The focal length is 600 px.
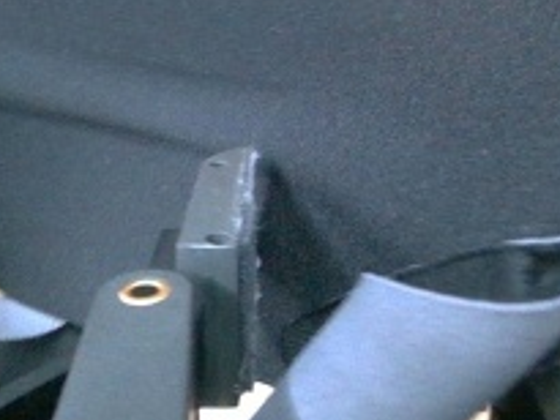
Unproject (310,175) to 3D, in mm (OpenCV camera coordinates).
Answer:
(6, -7, 120)

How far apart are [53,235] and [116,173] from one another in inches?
0.94

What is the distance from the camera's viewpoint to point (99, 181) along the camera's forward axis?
154 millimetres

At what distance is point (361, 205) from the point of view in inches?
4.34

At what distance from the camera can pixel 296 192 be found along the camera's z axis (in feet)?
0.40

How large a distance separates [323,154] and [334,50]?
1.20 inches

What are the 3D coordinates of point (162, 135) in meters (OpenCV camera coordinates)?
(-0.029, -0.019, 0.147)

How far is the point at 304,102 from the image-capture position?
0.13 metres

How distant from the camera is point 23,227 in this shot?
0.528 ft

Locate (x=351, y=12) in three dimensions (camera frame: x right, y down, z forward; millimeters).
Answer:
(17, -48, 141)

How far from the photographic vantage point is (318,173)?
0.12 metres

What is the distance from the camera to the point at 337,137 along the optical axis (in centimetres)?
12.0

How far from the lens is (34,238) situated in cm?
15.9

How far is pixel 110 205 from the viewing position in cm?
15.0
